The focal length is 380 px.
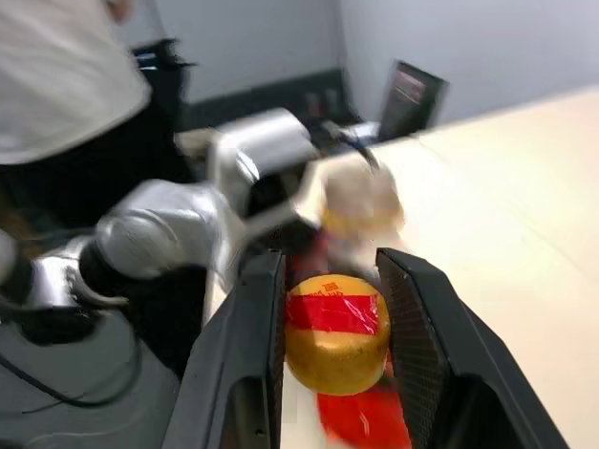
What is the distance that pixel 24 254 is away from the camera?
31.2 centimetres

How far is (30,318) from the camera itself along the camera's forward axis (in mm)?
312

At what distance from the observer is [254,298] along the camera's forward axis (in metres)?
0.07

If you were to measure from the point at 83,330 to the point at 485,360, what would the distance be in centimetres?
35.9

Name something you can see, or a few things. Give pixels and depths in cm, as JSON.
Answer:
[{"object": "yellow-and-red cap", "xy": [335, 330], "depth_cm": 8.5}]

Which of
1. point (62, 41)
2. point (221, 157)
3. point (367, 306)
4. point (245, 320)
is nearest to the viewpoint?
point (245, 320)

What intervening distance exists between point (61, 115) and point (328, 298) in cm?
75.3

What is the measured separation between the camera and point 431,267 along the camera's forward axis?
0.284 feet

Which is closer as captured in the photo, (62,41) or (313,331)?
(313,331)

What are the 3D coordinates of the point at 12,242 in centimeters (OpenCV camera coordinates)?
(-23.5, 1.5, 30.4)

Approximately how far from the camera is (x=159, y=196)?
11.12 inches

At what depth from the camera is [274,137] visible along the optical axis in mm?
172

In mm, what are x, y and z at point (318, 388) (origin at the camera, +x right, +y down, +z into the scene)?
(4, 38, 88)

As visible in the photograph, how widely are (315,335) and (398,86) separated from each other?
97.0 cm

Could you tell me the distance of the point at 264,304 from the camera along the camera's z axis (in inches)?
2.86

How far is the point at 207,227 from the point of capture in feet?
0.88

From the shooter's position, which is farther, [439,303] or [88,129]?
[88,129]

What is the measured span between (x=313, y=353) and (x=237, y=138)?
0.12m
